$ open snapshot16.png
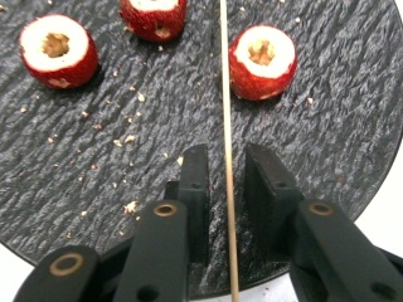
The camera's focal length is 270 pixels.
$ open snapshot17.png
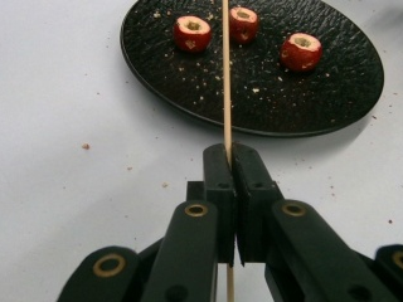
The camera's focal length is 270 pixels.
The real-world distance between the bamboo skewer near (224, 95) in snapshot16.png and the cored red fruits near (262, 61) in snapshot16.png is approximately 2.3 cm.
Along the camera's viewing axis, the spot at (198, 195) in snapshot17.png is 8.8 cm out.
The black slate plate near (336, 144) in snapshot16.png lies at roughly 11.8 cm from the camera.
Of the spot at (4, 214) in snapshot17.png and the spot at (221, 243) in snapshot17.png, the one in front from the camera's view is the spot at (221, 243) in snapshot17.png.
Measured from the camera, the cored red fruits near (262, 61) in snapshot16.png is 11.3 cm away.
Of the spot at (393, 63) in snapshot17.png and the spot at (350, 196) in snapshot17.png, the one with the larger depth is the spot at (393, 63) in snapshot17.png.
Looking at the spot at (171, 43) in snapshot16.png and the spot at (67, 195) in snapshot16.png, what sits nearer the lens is the spot at (67, 195) in snapshot16.png.
